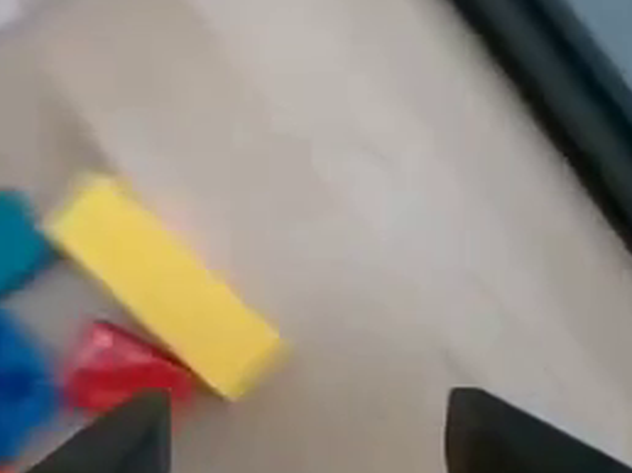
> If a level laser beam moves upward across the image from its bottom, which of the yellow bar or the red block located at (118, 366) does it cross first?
the red block
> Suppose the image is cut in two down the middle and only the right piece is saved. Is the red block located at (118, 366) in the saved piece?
no
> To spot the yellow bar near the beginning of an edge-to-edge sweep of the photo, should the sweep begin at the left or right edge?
left
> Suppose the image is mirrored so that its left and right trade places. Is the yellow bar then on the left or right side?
right
